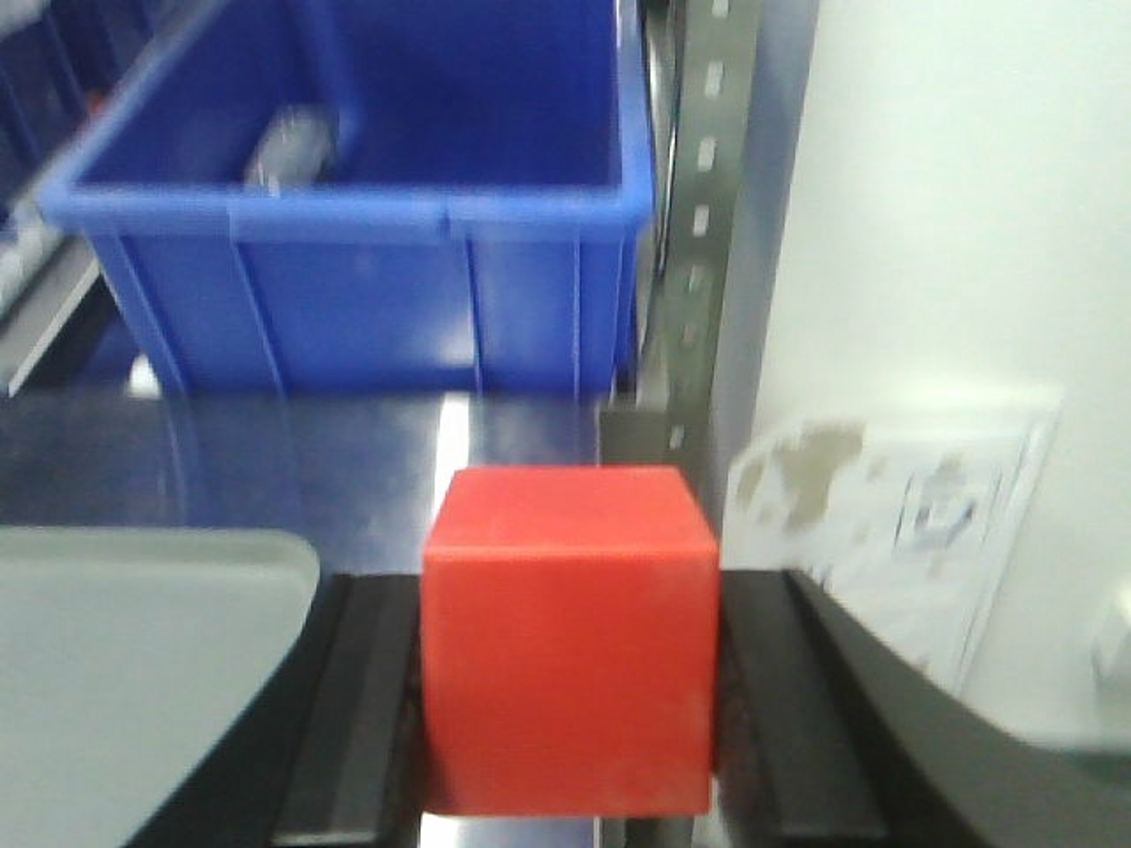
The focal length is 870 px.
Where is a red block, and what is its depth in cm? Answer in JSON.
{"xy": [571, 590], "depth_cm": 9.8}
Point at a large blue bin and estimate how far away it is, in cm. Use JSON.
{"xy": [462, 257], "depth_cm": 50.2}
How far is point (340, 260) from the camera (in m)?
0.51
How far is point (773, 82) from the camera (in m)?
0.72
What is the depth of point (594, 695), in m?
0.10
